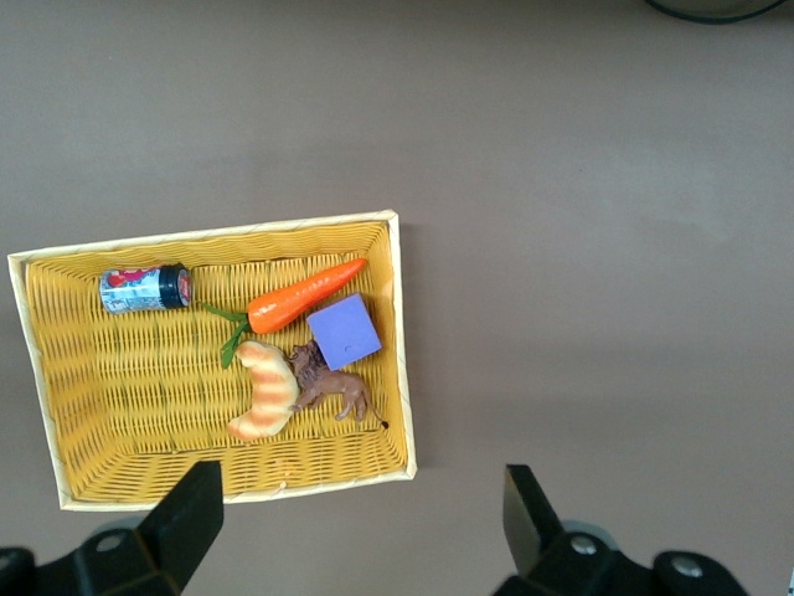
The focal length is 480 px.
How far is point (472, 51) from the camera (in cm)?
53.9
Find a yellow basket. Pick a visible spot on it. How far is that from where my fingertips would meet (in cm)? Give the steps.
Where the fingertips would meet: pixel (368, 475), depth: about 16.4 cm
Yellow basket: pixel (139, 400), depth: about 55.5 cm
Forward = object depth - fingertip depth = 55.5 - 16.4 = 39.1 cm
Right of the fingertips: about -29.2 cm
Down from the fingertips: about 5.7 cm
Straight-line distance = sqrt(forward^2 + right^2 + down^2) = sqrt(39.1^2 + (-29.2)^2 + 5.7^2) = 49.1 cm
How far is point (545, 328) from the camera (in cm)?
57.8
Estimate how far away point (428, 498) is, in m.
0.593
